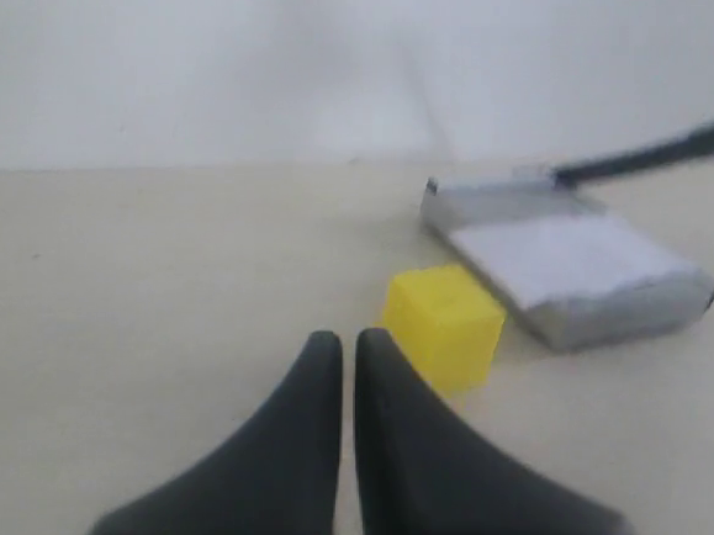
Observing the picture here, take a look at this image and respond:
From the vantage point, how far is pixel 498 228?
0.57 m

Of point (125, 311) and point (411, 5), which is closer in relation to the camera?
point (125, 311)

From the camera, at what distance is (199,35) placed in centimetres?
58.6

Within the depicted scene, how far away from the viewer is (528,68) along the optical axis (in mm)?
772

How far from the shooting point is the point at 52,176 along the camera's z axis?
57.9 centimetres

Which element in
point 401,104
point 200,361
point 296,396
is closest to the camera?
point 296,396

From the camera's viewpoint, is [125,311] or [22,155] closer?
[125,311]

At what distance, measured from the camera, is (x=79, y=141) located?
1.967 feet

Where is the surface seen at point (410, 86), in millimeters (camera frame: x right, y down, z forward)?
(65, -221, 719)

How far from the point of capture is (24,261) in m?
0.46

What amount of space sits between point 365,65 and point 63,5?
315mm

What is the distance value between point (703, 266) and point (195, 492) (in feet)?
2.38

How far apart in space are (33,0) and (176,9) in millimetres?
123

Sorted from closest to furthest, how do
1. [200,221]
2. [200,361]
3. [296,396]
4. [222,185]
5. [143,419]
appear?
1. [296,396]
2. [143,419]
3. [200,361]
4. [200,221]
5. [222,185]

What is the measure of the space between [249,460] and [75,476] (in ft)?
0.95

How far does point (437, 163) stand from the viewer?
0.79 metres

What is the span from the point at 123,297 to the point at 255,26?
32.3 centimetres

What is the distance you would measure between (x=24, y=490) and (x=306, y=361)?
0.894 ft

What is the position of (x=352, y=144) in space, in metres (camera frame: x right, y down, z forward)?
(-0.006, -0.153, 0.732)

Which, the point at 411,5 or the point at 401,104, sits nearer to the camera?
the point at 411,5

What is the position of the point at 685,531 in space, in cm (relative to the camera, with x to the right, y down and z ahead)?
(19.3, 15.6, 36.7)

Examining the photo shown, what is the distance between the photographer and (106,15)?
544 mm

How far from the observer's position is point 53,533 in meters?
0.29
